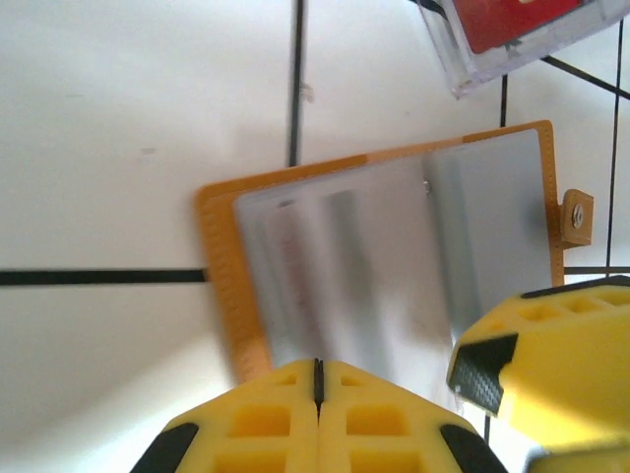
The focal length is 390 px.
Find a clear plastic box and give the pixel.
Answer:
(532,46)

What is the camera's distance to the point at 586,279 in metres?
0.206

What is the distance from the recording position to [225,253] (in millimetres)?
106

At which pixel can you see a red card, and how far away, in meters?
[512,20], 0.130 meters

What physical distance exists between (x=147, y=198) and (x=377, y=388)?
7.1 cm

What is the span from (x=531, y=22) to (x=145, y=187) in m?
0.132

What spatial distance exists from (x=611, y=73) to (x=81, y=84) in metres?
0.256

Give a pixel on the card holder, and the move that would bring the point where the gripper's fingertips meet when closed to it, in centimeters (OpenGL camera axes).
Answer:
(394, 236), offset (2.7, 3.5, -4.4)

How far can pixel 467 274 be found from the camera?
0.155 m

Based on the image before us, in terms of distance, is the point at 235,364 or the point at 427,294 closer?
the point at 235,364

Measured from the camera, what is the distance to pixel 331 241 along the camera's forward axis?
0.125 meters

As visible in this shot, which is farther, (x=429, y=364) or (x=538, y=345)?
(x=429, y=364)

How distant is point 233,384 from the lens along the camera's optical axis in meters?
0.112

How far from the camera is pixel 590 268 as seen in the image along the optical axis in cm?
20.8

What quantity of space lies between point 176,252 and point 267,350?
38mm

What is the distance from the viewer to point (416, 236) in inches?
5.63

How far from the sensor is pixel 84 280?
0.092 metres

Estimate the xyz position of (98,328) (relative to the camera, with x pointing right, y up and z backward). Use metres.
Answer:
(-0.052, -0.022, -0.094)

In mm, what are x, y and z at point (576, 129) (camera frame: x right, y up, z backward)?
(134, 56, -196)

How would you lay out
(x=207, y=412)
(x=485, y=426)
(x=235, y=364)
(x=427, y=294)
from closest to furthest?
(x=207, y=412) < (x=235, y=364) < (x=427, y=294) < (x=485, y=426)
